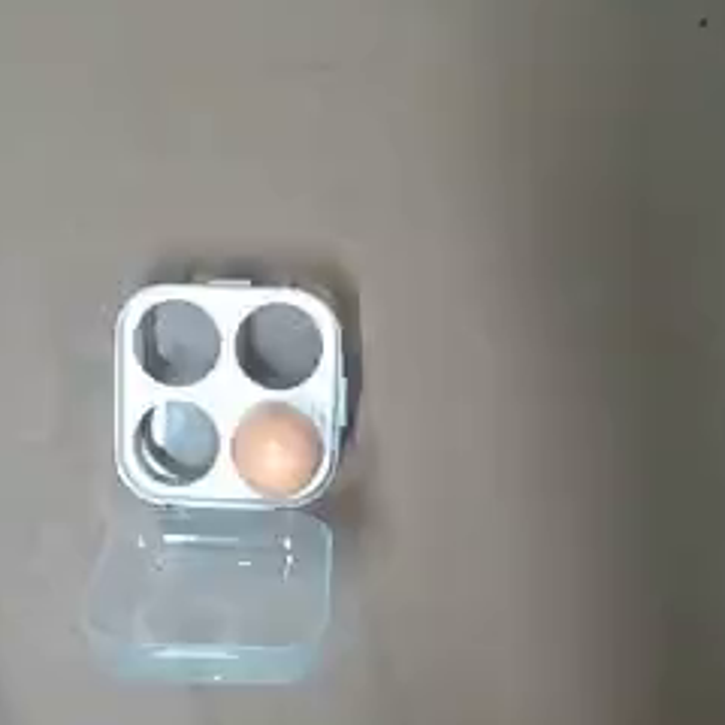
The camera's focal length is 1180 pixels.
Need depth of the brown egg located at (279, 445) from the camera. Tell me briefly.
The depth of the brown egg located at (279, 445) is 53.3 cm.
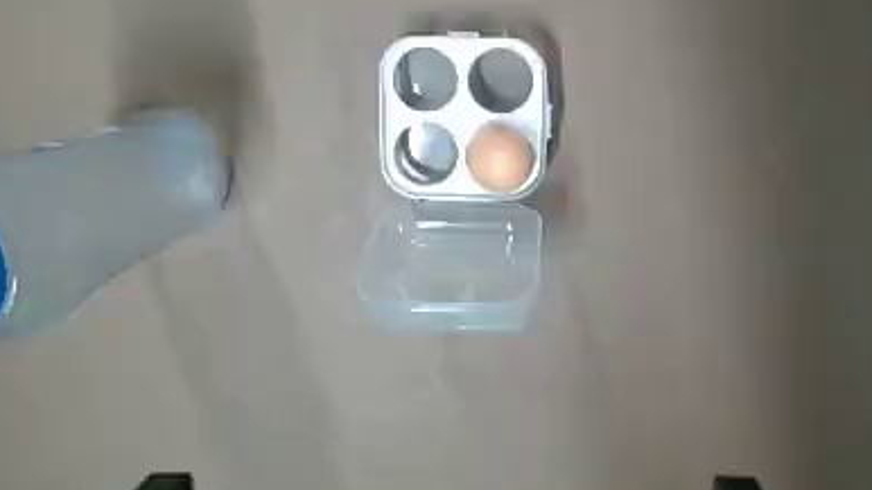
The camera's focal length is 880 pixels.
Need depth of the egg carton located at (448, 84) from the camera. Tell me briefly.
The depth of the egg carton located at (448, 84) is 55.8 cm.
